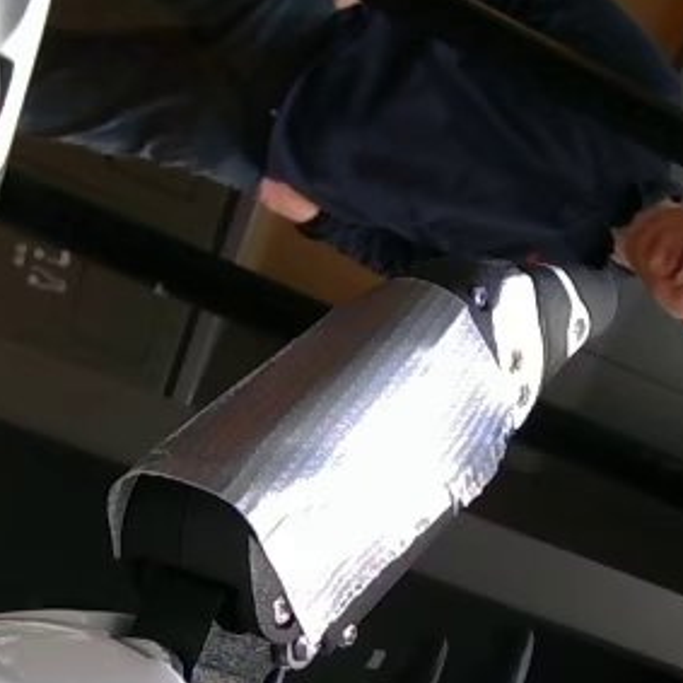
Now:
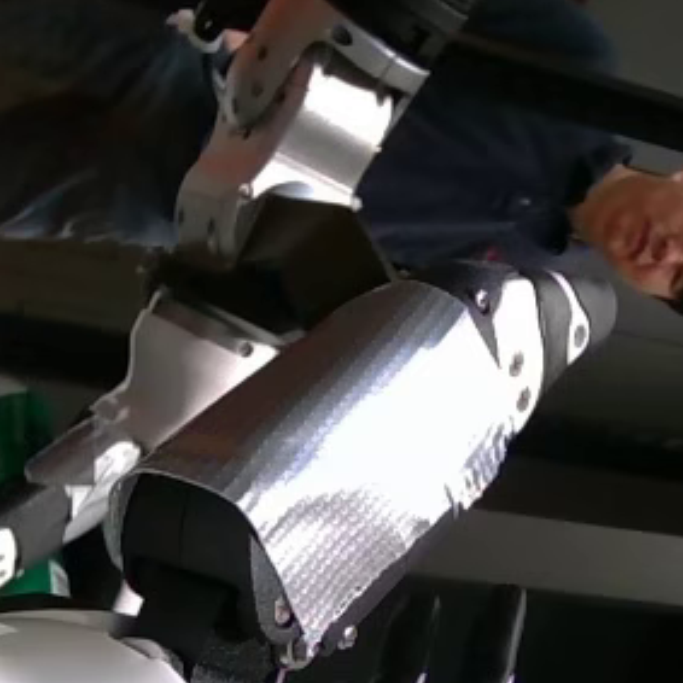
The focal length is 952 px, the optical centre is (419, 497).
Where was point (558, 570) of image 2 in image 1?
[548, 598]
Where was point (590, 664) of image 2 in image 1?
out of view
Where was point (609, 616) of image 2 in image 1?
[589, 655]
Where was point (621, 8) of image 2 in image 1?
out of view
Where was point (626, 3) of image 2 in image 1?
out of view
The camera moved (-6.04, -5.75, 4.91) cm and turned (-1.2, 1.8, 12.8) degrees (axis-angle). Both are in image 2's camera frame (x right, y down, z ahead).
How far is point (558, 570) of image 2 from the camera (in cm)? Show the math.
In image 1: (548, 598)
Lens distortion: small
Without the rotation = (548, 598) rotated by (1.2, -1.8, -12.8) degrees = (535, 550)
Disparity in x = 535 - 558 = -23 px
Pixels from centre = 535 - 419 = 116 px
Depth = (focal length * move right - pixels from centre * move ahead) / disparity = (952 * (-6.04) - 116 * 4.91) / (-23) = (-5750.08 - 569.56) / (-23) = -6319.64 / (-23) = 274.8 cm
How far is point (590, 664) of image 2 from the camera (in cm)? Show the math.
In image 1: out of view, so can't triangulate
Depth: about 308.1 cm
